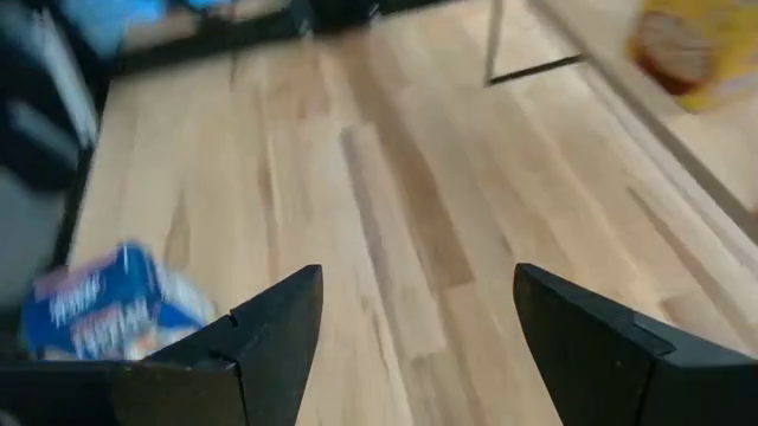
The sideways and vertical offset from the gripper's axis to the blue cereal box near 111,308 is 18.8 centimetres left and 8.8 centimetres down.
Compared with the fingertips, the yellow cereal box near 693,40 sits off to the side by 17.1 centimetres right.
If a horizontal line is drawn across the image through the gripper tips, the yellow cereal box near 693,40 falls above it.
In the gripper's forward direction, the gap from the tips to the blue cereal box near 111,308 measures 11.2 centimetres.
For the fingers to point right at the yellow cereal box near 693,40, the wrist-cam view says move up.
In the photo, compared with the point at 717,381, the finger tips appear higher.
